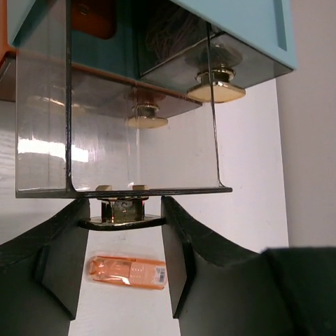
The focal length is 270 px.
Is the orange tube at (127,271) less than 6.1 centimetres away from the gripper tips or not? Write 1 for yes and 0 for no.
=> 0
